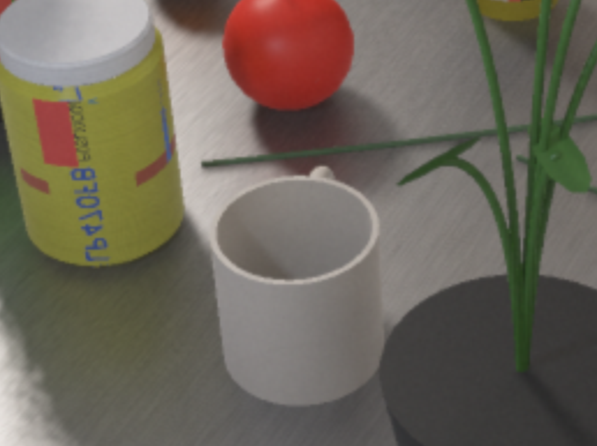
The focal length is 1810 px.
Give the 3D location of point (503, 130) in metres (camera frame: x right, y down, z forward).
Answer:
(0.077, -0.035, 0.682)

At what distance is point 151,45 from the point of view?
0.935 metres

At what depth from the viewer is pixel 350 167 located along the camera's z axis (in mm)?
1047

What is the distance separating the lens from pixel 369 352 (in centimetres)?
90.2

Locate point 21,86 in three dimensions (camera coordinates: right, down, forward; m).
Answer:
(-0.140, -0.069, 0.923)

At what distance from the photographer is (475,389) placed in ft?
2.460

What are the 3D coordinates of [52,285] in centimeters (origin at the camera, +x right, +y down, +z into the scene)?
(-13.3, 3.4, 98.3)

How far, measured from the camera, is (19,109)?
3.055 feet

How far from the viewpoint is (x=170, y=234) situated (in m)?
0.998

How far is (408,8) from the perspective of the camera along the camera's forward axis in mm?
1173

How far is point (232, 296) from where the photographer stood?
2.866 feet

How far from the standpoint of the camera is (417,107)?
108.8 centimetres
